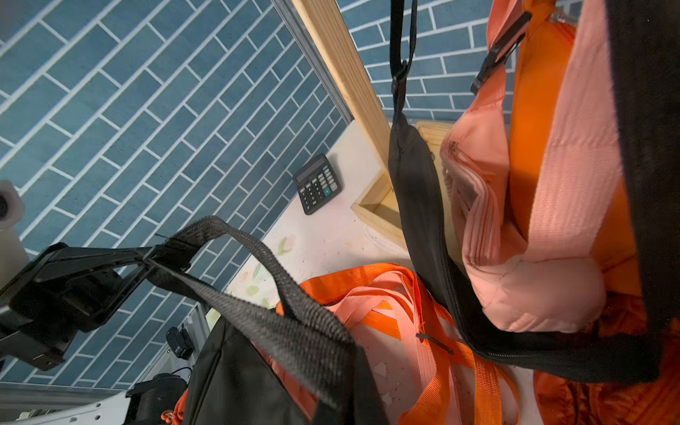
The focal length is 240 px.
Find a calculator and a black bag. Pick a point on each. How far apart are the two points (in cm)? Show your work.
Calculator: at (315, 179), depth ≈ 65.8 cm
Black bag: at (622, 357), depth ≈ 15.5 cm
Offset across the image ≈ 31.8 cm
Depth offset = 65.8 - 15.5 = 50.3 cm
Total distance = √(offset across the image² + depth offset²) = √(31.8² + 50.3²) = 59.5 cm
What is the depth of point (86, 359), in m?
0.576
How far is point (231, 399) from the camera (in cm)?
6.5
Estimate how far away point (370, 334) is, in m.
0.395
